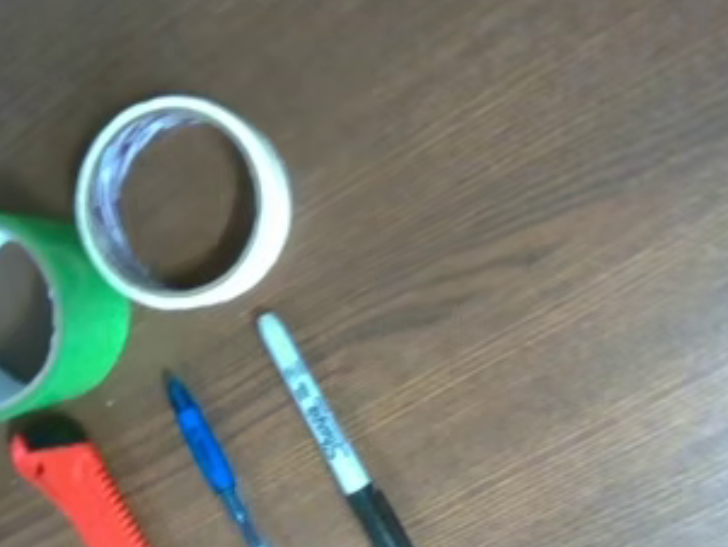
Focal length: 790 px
### Would someone who claims the white tape roll lies left of the image centre be mistaken?
no

### Suppose the white tape roll gets flicked horizontally so it crosses the whole picture before leaving. Does it go left or right?
right

